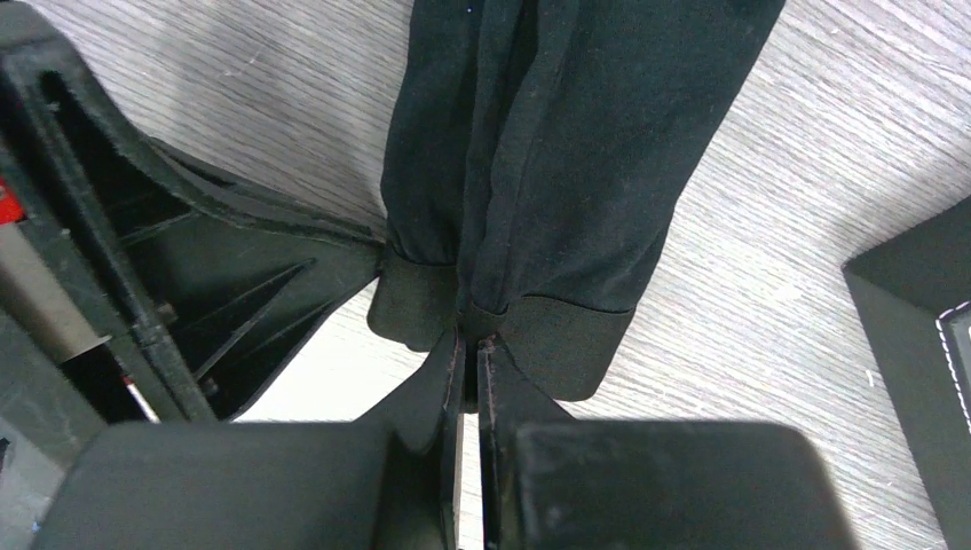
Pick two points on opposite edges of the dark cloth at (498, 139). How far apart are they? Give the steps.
Physical size ≈ 9.0 cm
Opposite edges: (397, 104), (675, 201)
Size in pixels = √((675 − 397)² + (201 − 104)²) = 294 px
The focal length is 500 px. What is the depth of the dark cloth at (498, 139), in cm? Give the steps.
Depth = focal length × physical size / size in pixels = 500 × 9.0 / 294 = 15.3 cm
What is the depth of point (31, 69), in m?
0.068
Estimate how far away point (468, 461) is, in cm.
22.9
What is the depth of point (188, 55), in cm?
15.9
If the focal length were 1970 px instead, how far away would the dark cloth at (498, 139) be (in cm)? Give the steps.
Depth = focal length × physical size / size in pixels = 1970 × 9.0 / 294 = 60.3 cm
